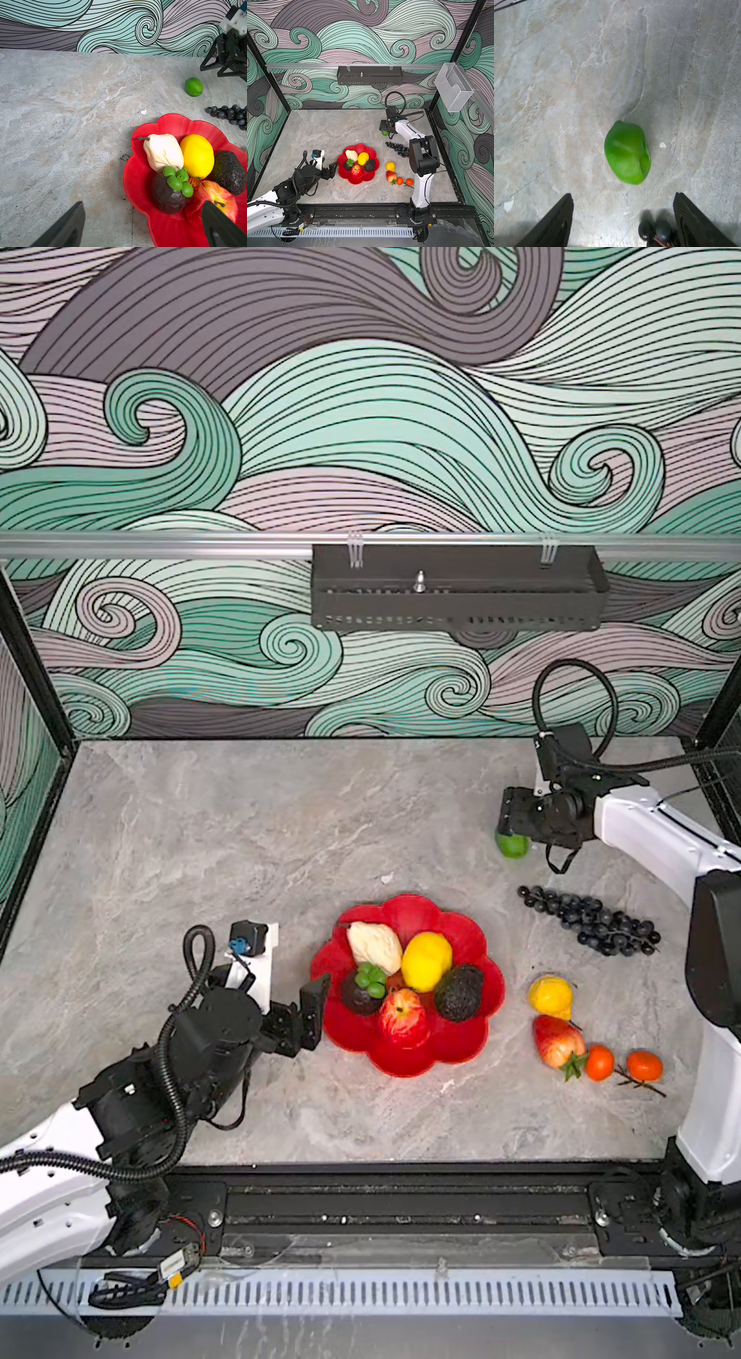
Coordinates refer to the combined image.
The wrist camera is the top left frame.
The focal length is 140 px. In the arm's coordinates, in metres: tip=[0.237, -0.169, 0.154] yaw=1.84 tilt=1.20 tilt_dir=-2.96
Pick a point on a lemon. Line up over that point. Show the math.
Lemon: at (197, 155)
Spot straight below the gripper: (120, 235)
Gap right in the image ≈ 0.124 m
Gap up in the image ≈ 0.106 m
Image right, in the arm's axes = (cos(yaw), sin(yaw)) = (cos(1.84), sin(1.84)) = (-0.266, 0.964)
Image up, in the arm's axes = (-sin(yaw), cos(yaw)) = (-0.964, -0.266)
Move = gap right * image right + gap up * image up = 0.124 * (-0.266, 0.964) + 0.106 * (-0.964, -0.266) = (-0.135, 0.091) m
Target = tip + move = (0.237, -0.169) + (-0.135, 0.091) = (0.102, -0.078) m
Length of the move = sqrt((-0.135)^2 + 0.091^2) = 0.163 m
Already lined up (within 0.02 m)? 0.163 >= 0.02, so no
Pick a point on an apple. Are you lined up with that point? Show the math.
Apple: at (215, 195)
Spot straight below the gripper: (120, 235)
Gap right in the image ≈ 0.124 m
Gap up in the image ≈ 0.037 m
Image right, in the arm's axes = (cos(yaw), sin(yaw)) = (cos(1.84), sin(1.84)) = (-0.266, 0.964)
Image up, in the arm's axes = (-sin(yaw), cos(yaw)) = (-0.964, -0.266)
Move = gap right * image right + gap up * image up = 0.124 * (-0.266, 0.964) + 0.037 * (-0.964, -0.266) = (-0.069, 0.110) m
Target = tip + move = (0.237, -0.169) + (-0.069, 0.110) = (0.168, -0.059) m
Length of the move = sqrt((-0.069)^2 + 0.110^2) = 0.130 m
Lined up (within 0.02 m)? 0.130 >= 0.02, so no
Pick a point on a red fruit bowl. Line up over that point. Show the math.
Red fruit bowl: at (173, 123)
Spot straight below the gripper: (120, 235)
Gap right in the image ≈ 0.095 m
Gap up in the image ≈ 0.187 m
Image right, in the arm's axes = (cos(yaw), sin(yaw)) = (cos(1.84), sin(1.84)) = (-0.266, 0.964)
Image up, in the arm's axes = (-sin(yaw), cos(yaw)) = (-0.964, -0.266)
Move = gap right * image right + gap up * image up = 0.095 * (-0.266, 0.964) + 0.187 * (-0.964, -0.266) = (-0.206, 0.042) m
Target = tip + move = (0.237, -0.169) + (-0.206, 0.042) = (0.031, -0.127) m
Length of the move = sqrt((-0.206)^2 + 0.042^2) = 0.210 m
Already lined up (within 0.02 m)? 0.210 >= 0.02, so no
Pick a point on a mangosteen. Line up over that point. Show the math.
Mangosteen: at (167, 197)
Spot straight below the gripper: (120, 235)
Gap right in the image ≈ 0.057 m
Gap up in the image ≈ 0.036 m
Image right, in the arm's axes = (cos(yaw), sin(yaw)) = (cos(1.84), sin(1.84)) = (-0.266, 0.964)
Image up, in the arm's axes = (-sin(yaw), cos(yaw)) = (-0.964, -0.266)
Move = gap right * image right + gap up * image up = 0.057 * (-0.266, 0.964) + 0.036 * (-0.964, -0.266) = (-0.050, 0.045) m
Target = tip + move = (0.237, -0.169) + (-0.050, 0.045) = (0.187, -0.124) m
Length of the move = sqrt((-0.050)^2 + 0.045^2) = 0.067 m
Already lined up (within 0.02 m)? 0.067 >= 0.02, so no
